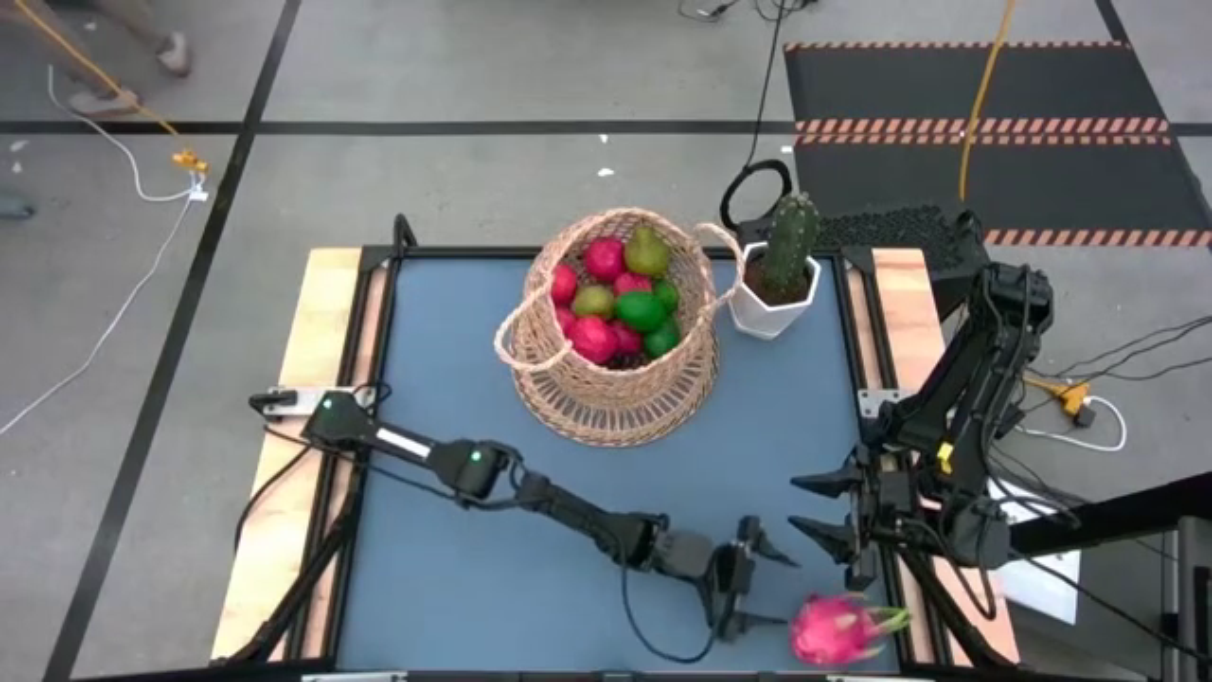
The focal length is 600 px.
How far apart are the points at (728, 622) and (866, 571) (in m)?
0.254
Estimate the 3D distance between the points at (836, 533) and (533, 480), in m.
0.386
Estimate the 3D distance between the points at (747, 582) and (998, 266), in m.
0.517
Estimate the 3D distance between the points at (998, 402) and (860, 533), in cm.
22.3
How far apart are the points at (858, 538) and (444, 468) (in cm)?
54.2
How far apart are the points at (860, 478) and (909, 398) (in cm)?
21.9
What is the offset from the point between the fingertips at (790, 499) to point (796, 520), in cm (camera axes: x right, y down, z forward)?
-0.1, 1.8, -2.6
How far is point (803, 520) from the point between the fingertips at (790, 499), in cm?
3.4
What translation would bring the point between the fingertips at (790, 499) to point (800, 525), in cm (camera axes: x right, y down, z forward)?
0.5, 2.6, -2.3
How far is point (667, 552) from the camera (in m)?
0.805
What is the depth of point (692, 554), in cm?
80.3
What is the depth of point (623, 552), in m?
0.867
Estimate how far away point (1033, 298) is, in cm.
72.3
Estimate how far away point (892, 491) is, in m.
0.678
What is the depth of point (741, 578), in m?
0.813
